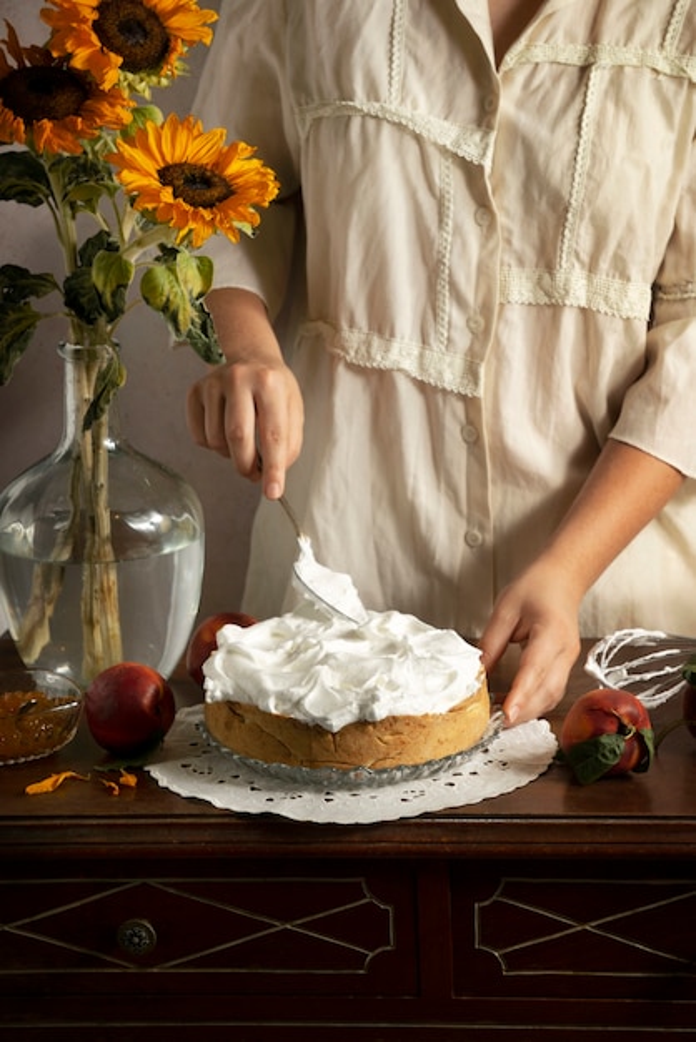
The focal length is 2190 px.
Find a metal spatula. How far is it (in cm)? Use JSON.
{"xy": [322, 576], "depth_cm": 178.9}
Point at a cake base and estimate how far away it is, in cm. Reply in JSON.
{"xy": [348, 739], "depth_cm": 157.8}
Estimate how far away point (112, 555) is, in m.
1.743
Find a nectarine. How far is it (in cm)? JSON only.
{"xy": [606, 734], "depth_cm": 161.0}
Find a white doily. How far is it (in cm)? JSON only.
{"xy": [357, 803], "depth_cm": 158.0}
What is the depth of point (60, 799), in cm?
161.6
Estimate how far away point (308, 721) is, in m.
1.576
